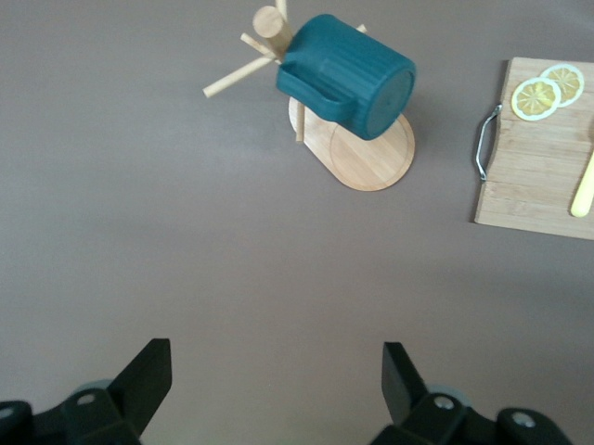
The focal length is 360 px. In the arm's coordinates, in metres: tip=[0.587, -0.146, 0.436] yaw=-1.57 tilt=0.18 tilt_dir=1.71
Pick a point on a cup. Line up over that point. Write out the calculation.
Cup: pixel (348, 77)
Spot straight below the gripper: (341, 233)
Gap right in the picture ≈ 0.026 m
Gap up in the picture ≈ 0.166 m
Picture right, in the arm's axes = (cos(yaw), sin(yaw)) = (cos(-1.57), sin(-1.57)) = (0.001, -1.000)
Picture up, in the arm's axes = (-sin(yaw), cos(yaw)) = (1.000, 0.001)
Move = gap right * picture right + gap up * picture up = 0.026 * (0.001, -1.000) + 0.166 * (1.000, 0.001) = (0.166, -0.026) m
Target = tip + move = (0.587, -0.146) + (0.166, -0.026) = (0.753, -0.172) m
Distance to move = sqrt(0.166^2 + (-0.026)^2) = 0.168 m
Lined up to begin with (within 0.02 m)? 0.168 >= 0.02, so no
